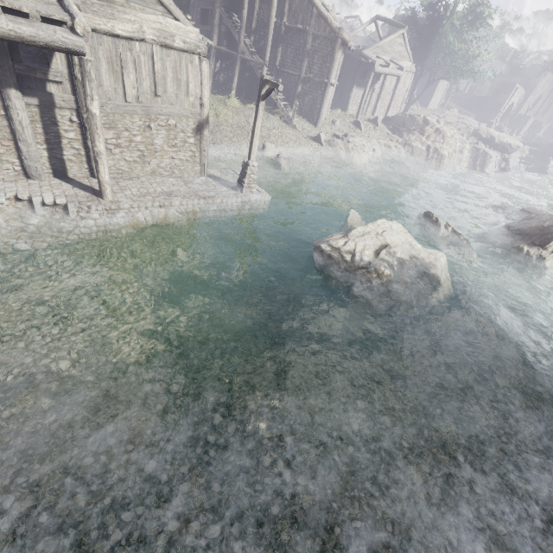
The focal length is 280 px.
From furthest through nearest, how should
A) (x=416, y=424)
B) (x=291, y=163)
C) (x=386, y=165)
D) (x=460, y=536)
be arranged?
1. (x=386, y=165)
2. (x=291, y=163)
3. (x=416, y=424)
4. (x=460, y=536)

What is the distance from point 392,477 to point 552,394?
670cm

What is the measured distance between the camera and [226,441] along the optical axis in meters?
6.21

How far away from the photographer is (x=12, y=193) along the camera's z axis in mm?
9750

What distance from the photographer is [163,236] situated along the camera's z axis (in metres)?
11.7

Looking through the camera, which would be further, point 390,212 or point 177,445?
point 390,212

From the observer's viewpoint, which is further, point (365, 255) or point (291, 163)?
point (291, 163)

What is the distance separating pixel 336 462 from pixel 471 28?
48677 millimetres

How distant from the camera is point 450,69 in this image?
116 ft

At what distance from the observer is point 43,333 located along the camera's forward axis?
7484 mm

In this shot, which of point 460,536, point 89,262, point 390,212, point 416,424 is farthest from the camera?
point 390,212

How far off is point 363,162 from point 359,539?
24.7 meters

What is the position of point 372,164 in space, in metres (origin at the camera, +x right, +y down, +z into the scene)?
(8.57, -9.95, 24.59)

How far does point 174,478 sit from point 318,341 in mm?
5231

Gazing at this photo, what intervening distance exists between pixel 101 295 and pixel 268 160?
1497 centimetres

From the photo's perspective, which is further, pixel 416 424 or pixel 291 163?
pixel 291 163

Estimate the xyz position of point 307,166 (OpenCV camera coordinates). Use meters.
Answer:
(2.30, -8.26, 20.72)

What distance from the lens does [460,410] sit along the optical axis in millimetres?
7770

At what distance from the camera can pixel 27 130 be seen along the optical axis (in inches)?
386

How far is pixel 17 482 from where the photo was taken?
5.06 metres

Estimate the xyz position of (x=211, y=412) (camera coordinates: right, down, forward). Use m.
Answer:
(-1.57, 3.27, 6.64)

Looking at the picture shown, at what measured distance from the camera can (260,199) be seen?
1468 cm

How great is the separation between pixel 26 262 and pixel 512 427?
15559 millimetres
